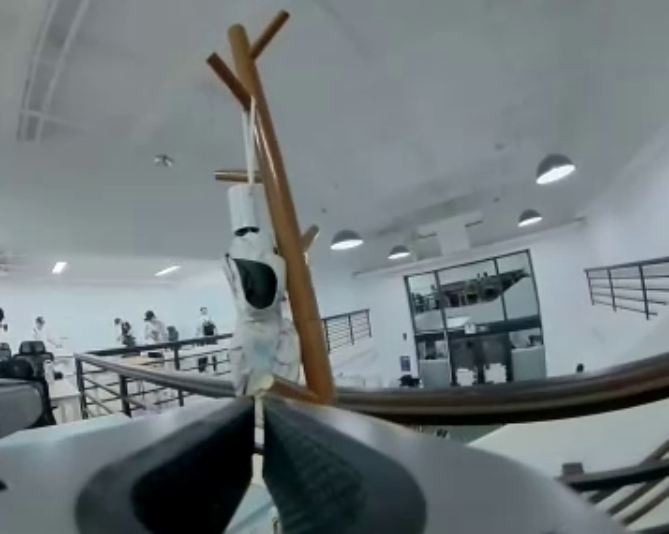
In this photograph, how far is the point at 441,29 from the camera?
95.03 inches

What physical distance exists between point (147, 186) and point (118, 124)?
969mm

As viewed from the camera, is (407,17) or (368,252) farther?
(368,252)

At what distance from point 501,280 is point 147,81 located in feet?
26.126

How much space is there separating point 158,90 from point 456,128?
161.19 inches

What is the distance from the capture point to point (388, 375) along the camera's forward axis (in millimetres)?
8011

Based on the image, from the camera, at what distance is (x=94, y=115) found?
2.159 metres

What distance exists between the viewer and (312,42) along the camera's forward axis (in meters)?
2.328

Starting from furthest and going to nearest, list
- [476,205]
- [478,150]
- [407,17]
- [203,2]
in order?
[476,205] > [478,150] > [407,17] > [203,2]

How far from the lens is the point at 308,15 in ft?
6.691

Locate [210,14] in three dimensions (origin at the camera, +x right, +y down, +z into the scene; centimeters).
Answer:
(-90.2, -214.9, 172.6)

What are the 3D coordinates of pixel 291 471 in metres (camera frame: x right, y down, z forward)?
(-0.011, 0.070, 0.084)

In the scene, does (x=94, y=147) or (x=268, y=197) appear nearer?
(x=268, y=197)

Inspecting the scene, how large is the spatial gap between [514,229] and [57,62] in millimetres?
8243

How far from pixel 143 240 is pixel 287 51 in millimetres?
2983

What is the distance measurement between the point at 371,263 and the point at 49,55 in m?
7.384

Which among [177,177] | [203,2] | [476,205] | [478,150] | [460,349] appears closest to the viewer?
[203,2]

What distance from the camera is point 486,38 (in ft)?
8.301

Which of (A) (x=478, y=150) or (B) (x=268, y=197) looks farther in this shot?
(A) (x=478, y=150)

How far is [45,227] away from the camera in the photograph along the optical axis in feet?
7.336

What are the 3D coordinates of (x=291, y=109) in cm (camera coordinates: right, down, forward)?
(-45.1, -191.9, 315.5)

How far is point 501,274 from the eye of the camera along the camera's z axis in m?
6.922

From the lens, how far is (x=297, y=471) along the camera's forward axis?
0.270 feet
